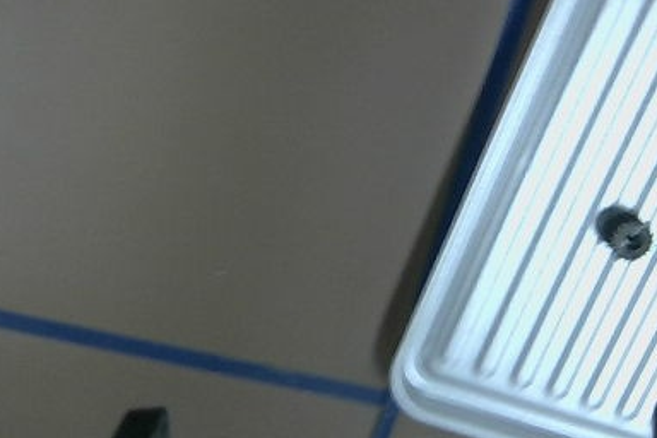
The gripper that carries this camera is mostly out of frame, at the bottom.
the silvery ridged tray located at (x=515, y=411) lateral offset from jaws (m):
0.072 to the right
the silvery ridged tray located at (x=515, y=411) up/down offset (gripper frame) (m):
0.106 down
